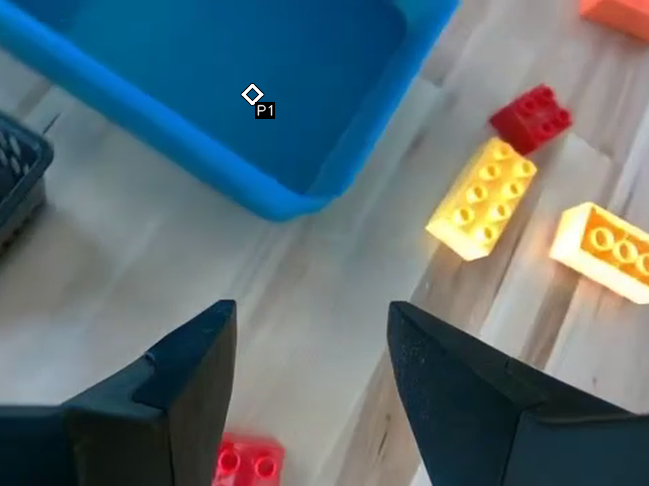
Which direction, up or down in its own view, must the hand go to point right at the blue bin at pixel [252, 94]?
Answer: Up
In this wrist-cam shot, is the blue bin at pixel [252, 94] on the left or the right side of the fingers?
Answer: Left
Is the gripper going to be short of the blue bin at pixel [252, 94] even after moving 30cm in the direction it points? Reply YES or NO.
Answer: NO
